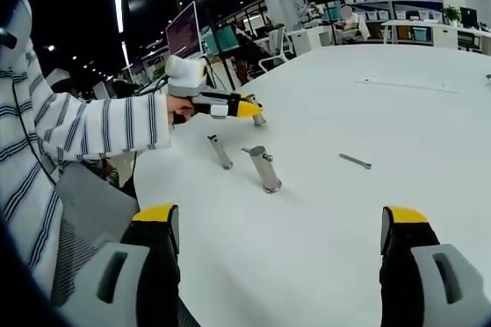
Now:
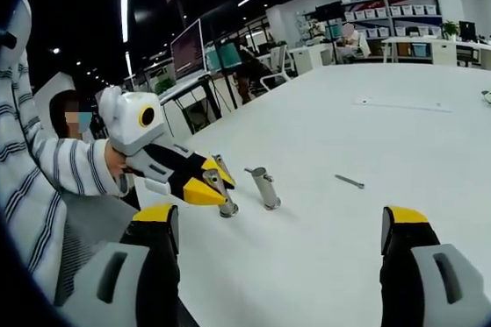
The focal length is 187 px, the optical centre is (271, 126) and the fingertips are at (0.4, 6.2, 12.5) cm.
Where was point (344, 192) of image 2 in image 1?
[348, 172]
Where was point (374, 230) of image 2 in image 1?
[376, 225]
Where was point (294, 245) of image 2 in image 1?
[296, 230]
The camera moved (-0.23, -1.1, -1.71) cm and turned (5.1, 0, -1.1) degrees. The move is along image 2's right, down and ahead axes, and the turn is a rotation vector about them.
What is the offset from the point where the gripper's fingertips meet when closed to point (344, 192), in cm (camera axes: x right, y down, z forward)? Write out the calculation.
In image 1: (348, 172)
Lens distortion: too large to triangulate
Estimated depth ≈ 23.2 cm
Right of the camera ≈ 10.1 cm
Down from the camera ≈ 9.0 cm
From the fingertips = (right, down, depth) − fingertips = (10.1, 9.0, 23.2) − (0.4, 6.2, 12.5) = (9.7, 2.8, 10.7) cm
Is that point where the fingertips would close? no
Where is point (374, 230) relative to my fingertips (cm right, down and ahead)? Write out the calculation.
In image 1: (376, 225)
Lens distortion: too large to triangulate
Estimated depth ≈ 16.3 cm
Right of the camera ≈ 11.7 cm
Down from the camera ≈ 11.7 cm
From the fingertips = (right, down, depth) − fingertips = (11.7, 11.7, 16.3) − (0.4, 6.2, 12.5) = (11.3, 5.5, 3.8) cm
Is that point where the fingertips would close? no
